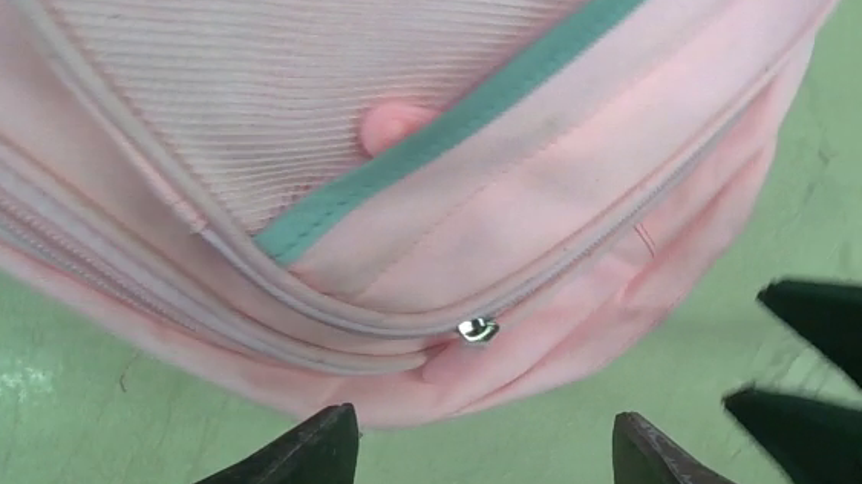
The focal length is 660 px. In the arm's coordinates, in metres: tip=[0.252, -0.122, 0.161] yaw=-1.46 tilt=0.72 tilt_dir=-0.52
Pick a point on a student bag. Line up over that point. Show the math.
Student bag: pixel (319, 123)
Spot straight below the gripper: (397, 341)
Gap right in the picture ≈ -0.025 m
Gap up in the picture ≈ 0.063 m
Picture right, in the arm's axes = (cos(yaw), sin(yaw)) = (cos(-1.46), sin(-1.46)) = (0.111, -0.994)
Picture up, in the arm's axes = (-sin(yaw), cos(yaw)) = (0.994, 0.111)
Move = gap right · picture right + gap up · picture up = -0.025 · (0.111, -0.994) + 0.063 · (0.994, 0.111) = (0.060, 0.032) m
Goal = tip + move = (0.252, -0.122) + (0.060, 0.032) = (0.312, -0.090) m
Length of the move = √(0.060² + 0.032²) = 0.068 m
Lined up before moving (within 0.02 m)? 0.068 ≥ 0.02, so no
